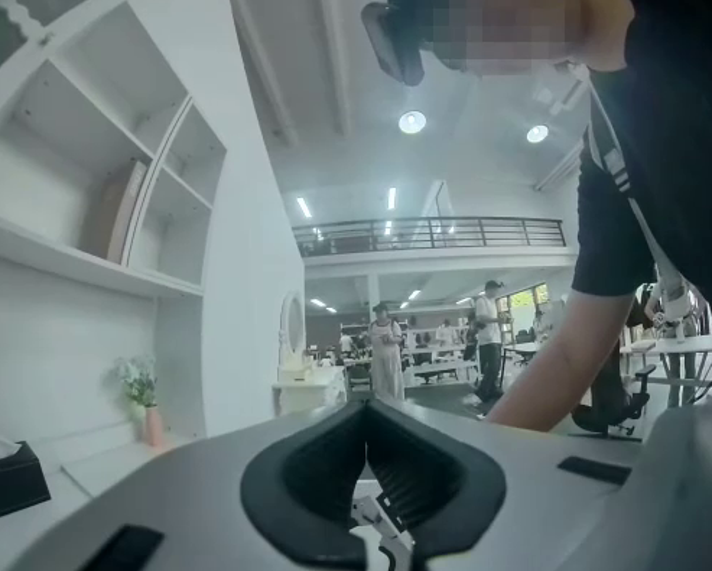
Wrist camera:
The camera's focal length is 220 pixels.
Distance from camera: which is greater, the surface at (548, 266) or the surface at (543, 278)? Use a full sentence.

Looking at the surface at (548, 266) and the surface at (543, 278), the one further back is the surface at (543, 278).

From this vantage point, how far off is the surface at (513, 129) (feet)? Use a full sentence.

The camera depth at the surface at (513, 129) is 12.4 ft.

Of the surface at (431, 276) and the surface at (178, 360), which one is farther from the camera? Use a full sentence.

Of the surface at (178, 360) and the surface at (431, 276), the one with the larger depth is the surface at (431, 276).

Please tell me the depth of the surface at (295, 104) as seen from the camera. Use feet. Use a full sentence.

From where the picture was taken, the surface at (295, 104) is about 12.8 ft away.

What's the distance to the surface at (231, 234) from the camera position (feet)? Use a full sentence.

In camera coordinates, the surface at (231, 234) has a depth of 3.7 ft.

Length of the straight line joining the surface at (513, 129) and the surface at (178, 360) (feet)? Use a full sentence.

Taking depth into account, the surface at (513, 129) and the surface at (178, 360) are 21.4 ft apart.

